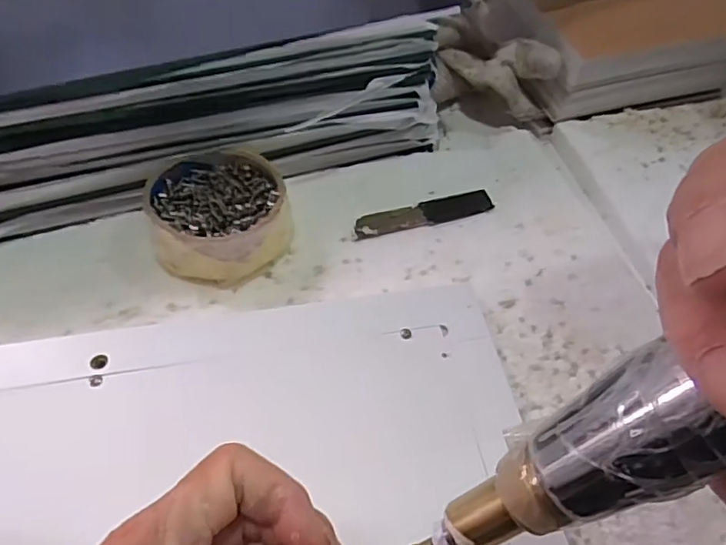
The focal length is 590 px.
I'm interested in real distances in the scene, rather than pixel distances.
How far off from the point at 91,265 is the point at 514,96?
13.47 inches

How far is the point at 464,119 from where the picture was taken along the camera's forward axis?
499mm

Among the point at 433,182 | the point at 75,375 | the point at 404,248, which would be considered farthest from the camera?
the point at 433,182

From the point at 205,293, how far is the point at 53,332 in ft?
0.28

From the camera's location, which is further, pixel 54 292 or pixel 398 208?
pixel 398 208

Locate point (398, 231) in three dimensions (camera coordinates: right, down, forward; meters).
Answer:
(0.025, -0.028, 0.397)

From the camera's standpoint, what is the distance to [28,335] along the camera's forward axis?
1.125ft

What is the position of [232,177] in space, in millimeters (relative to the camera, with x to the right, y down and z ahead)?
(-84, -62, 387)

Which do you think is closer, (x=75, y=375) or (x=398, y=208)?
(x=75, y=375)

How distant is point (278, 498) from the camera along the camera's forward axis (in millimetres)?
215

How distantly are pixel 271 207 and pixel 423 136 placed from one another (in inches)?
6.07

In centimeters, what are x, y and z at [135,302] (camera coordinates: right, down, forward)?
(-13.5, 1.8, 35.8)

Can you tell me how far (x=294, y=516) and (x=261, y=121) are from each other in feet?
0.84

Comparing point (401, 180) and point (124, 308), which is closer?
point (124, 308)

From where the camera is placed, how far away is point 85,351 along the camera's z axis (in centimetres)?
32.0

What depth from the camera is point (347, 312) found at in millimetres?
352

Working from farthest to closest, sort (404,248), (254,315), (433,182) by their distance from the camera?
(433,182) > (404,248) > (254,315)

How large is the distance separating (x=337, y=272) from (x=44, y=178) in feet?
0.60

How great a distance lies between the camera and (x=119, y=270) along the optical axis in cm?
36.8

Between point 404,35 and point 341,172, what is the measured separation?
0.11m

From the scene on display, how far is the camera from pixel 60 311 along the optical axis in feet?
1.16

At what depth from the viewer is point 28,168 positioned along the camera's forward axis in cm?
35.9

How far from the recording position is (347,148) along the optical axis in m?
0.43
